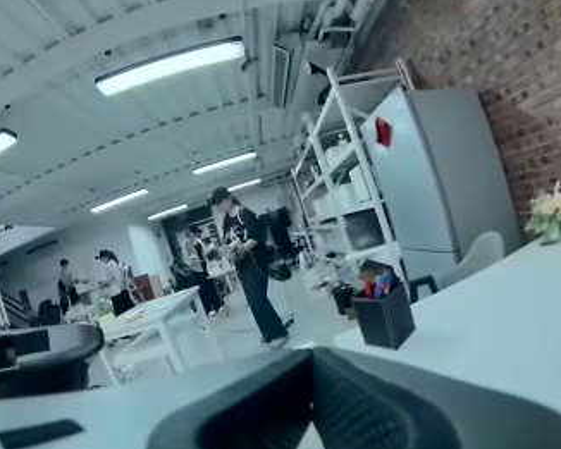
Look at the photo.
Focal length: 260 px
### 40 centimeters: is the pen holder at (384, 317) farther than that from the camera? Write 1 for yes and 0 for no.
1

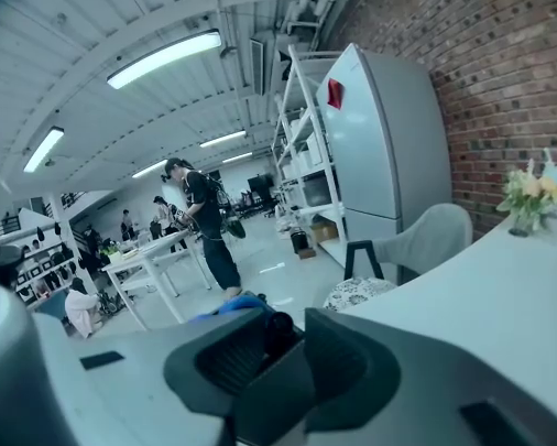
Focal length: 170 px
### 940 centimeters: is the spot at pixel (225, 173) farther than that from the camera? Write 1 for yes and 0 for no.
0

